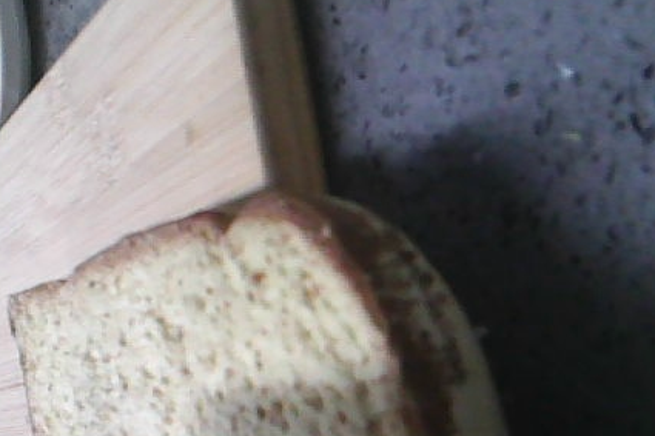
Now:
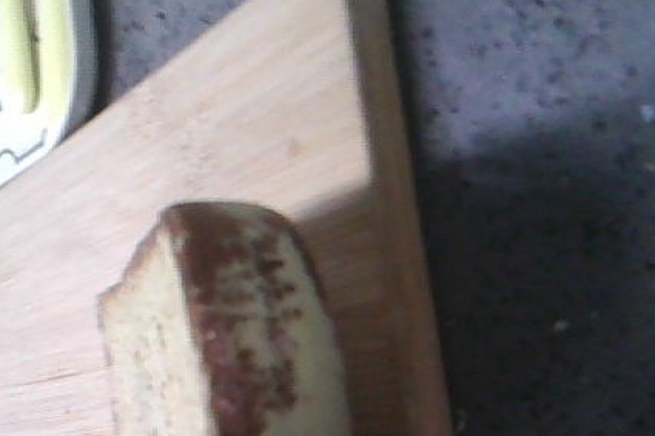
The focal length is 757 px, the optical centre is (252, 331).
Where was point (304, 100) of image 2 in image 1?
[195, 77]
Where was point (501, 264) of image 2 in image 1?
hidden
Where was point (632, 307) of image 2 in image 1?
[560, 310]
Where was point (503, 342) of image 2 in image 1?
hidden
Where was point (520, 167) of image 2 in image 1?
[431, 141]
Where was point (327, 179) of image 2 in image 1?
[223, 169]
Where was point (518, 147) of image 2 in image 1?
[428, 117]
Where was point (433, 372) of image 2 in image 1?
hidden
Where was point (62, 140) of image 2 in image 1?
out of view
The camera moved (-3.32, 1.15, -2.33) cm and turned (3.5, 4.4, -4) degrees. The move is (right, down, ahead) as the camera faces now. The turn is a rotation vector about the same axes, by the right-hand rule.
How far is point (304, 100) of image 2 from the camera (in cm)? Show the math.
In image 1: (195, 77)
Lens distortion: small
Corrected for the turn = (195, 77) rotated by (-3.5, -4.4, 4) degrees = (154, 120)
Shift in x = 154 − 304 = -150 px
Pixels from centre = 154 − 252 = -98 px
Depth = (focal length × move right − pixels from centre × move ahead) / shift = (757 × (-3.32) − (-98) × (-2.33)) / (-150) = (-2513.24 − 228.34) / (-150) = -2741.58 / (-150) = 18.3 cm
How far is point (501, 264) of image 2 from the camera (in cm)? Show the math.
In image 1: hidden, so can't triangulate
Depth by eye ≈ 16.1 cm
